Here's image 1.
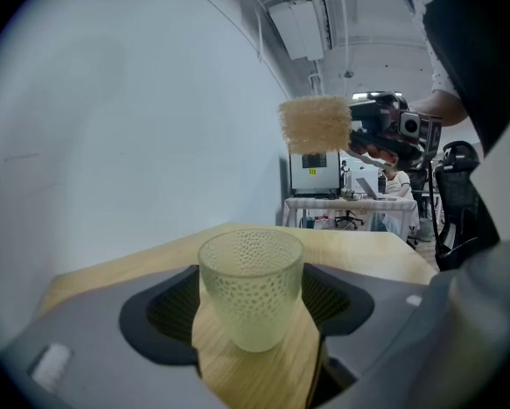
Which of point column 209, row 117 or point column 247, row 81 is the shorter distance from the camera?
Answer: Point column 209, row 117.
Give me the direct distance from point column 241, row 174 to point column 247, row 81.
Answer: 0.652 m.
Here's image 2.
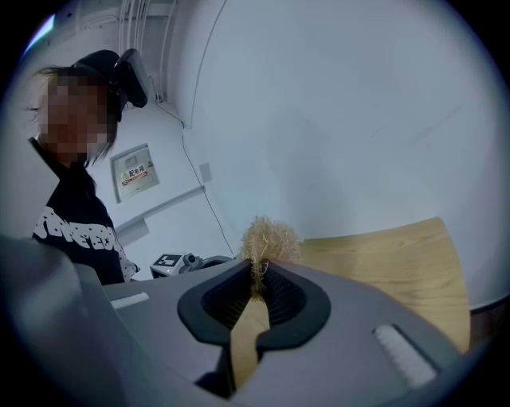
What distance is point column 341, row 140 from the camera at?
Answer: 0.308 m.
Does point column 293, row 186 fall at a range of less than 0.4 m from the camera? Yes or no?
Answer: No.
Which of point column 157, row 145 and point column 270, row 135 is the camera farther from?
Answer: Point column 157, row 145.
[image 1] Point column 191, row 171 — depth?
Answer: 0.411 m.
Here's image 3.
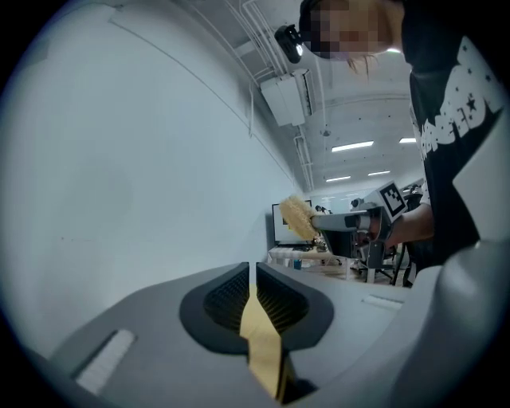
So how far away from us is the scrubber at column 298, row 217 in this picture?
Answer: 0.207 m.
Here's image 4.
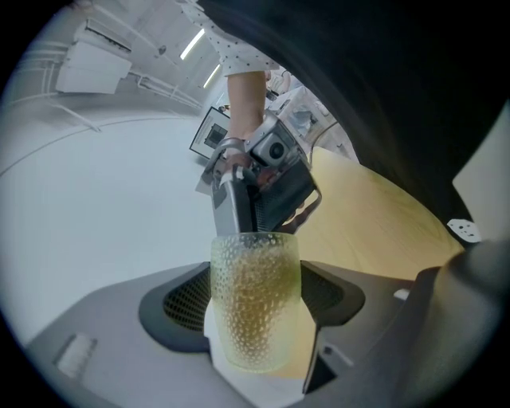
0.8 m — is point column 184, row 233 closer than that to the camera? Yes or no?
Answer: Yes.
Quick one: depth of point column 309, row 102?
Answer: 0.794 m.
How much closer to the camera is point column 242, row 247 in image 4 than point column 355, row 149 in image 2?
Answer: 0.221 m.
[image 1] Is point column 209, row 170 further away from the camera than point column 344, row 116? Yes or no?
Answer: Yes.
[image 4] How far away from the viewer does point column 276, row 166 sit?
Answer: 0.139 m.
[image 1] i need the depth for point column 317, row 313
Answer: 0.062 m.
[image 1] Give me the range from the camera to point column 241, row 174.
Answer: 0.648 m.
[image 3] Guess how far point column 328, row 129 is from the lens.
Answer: 2.693 m.
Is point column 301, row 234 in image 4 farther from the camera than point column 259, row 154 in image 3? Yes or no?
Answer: No.
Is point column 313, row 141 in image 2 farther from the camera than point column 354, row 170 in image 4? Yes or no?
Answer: Yes.
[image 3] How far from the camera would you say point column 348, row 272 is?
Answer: 1.457 m.
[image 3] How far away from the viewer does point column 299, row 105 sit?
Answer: 1.538 m.
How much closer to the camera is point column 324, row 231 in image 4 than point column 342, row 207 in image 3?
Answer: 4.243 m.
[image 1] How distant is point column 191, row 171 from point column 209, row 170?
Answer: 0.075 m.
